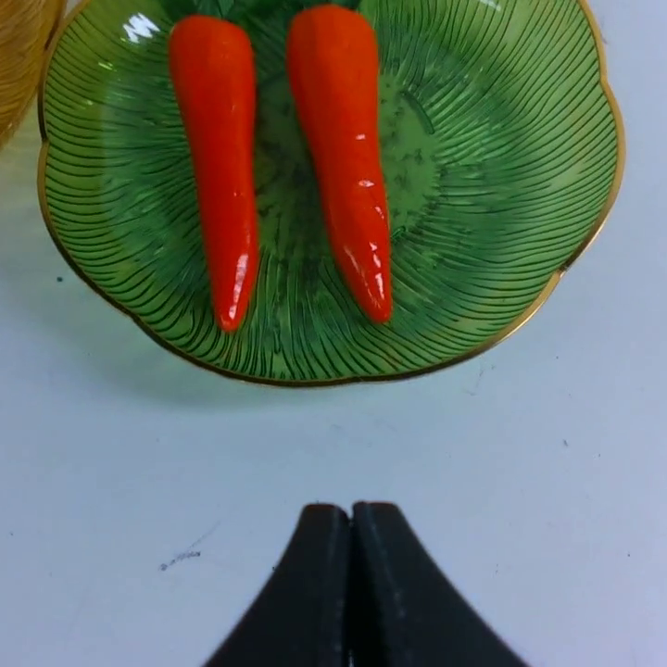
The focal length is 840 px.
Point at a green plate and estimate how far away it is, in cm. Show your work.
Location: (499, 185)
Opposite edges: (39, 193), (616, 193)
Span in pixels = 616 - 39 = 577 px
Physical span ≈ 23.9 cm
Depth = focal length · physical span / span in pixels = 840 · 23.9 / 577 = 34.8 cm
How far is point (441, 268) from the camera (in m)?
0.377
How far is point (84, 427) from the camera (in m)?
0.363
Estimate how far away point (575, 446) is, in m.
0.353
